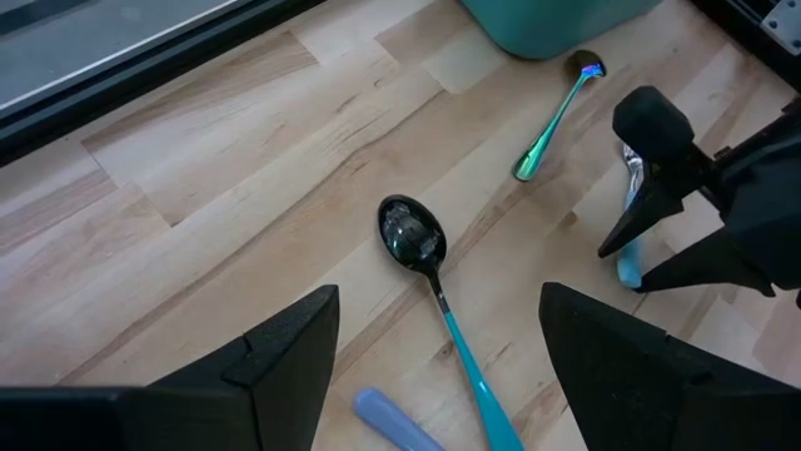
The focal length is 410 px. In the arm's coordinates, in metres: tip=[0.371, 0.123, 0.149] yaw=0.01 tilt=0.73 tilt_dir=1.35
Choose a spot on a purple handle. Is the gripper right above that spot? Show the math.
Purple handle: pixel (377, 409)
Where the gripper would land: (371, 348)
Error right in the picture ≈ 0.004 m
Error up in the picture ≈ -0.036 m
Picture right, in the arm's axes = (cos(yaw), sin(yaw)) = (cos(0.01), sin(0.01)) = (1.000, 0.010)
Picture up, in the arm's axes = (-sin(yaw), cos(yaw)) = (-0.010, 1.000)
Move = error right × picture right + error up × picture up = 0.004 × (1.000, 0.010) + (-0.036) × (-0.010, 1.000) = (0.004, -0.036) m
Goal = tip + move = (0.371, 0.123) + (0.004, -0.036) = (0.375, 0.087) m
Length of the move = √(0.004² + (-0.036)²) = 0.036 m
Lined up (within 0.02 m)? 0.036 ≥ 0.02, so no
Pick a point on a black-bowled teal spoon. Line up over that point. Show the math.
Black-bowled teal spoon: pixel (413, 236)
Where the gripper would land: (371, 348)
Error right in the picture ≈ 0.025 m
Error up in the picture ≈ 0.073 m
Picture right, in the arm's axes = (cos(yaw), sin(yaw)) = (cos(0.01), sin(0.01)) = (1.000, 0.010)
Picture up, in the arm's axes = (-sin(yaw), cos(yaw)) = (-0.010, 1.000)
Move = error right × picture right + error up × picture up = 0.025 × (1.000, 0.010) + 0.073 × (-0.010, 1.000) = (0.024, 0.073) m
Goal = tip + move = (0.371, 0.123) + (0.024, 0.073) = (0.395, 0.196) m
Length of the move = √(0.024² + 0.073²) = 0.077 m
Already lined up (within 0.02 m)? 0.077 ≥ 0.02, so no
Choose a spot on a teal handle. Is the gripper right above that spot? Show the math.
Teal handle: pixel (527, 164)
Where the gripper would land: (371, 348)
Error right in the picture ≈ 0.121 m
Error up in the picture ≈ 0.142 m
Picture right, in the arm's axes = (cos(yaw), sin(yaw)) = (cos(0.01), sin(0.01)) = (1.000, 0.010)
Picture up, in the arm's axes = (-sin(yaw), cos(yaw)) = (-0.010, 1.000)
Move = error right × picture right + error up × picture up = 0.121 × (1.000, 0.010) + 0.142 × (-0.010, 1.000) = (0.120, 0.143) m
Goal = tip + move = (0.371, 0.123) + (0.120, 0.143) = (0.491, 0.266) m
Length of the move = √(0.120² + 0.143²) = 0.187 m
Lined up (within 0.02 m)? 0.187 ≥ 0.02, so no
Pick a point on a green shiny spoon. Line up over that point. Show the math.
Green shiny spoon: pixel (588, 62)
Where the gripper would land: (371, 348)
Error right in the picture ≈ 0.196 m
Error up in the picture ≈ 0.256 m
Picture right, in the arm's axes = (cos(yaw), sin(yaw)) = (cos(0.01), sin(0.01)) = (1.000, 0.010)
Picture up, in the arm's axes = (-sin(yaw), cos(yaw)) = (-0.010, 1.000)
Move = error right × picture right + error up × picture up = 0.196 × (1.000, 0.010) + 0.256 × (-0.010, 1.000) = (0.193, 0.258) m
Goal = tip + move = (0.371, 0.123) + (0.193, 0.258) = (0.564, 0.381) m
Length of the move = √(0.193² + 0.258²) = 0.322 m
Already lined up (within 0.02 m)? 0.322 ≥ 0.02, so no
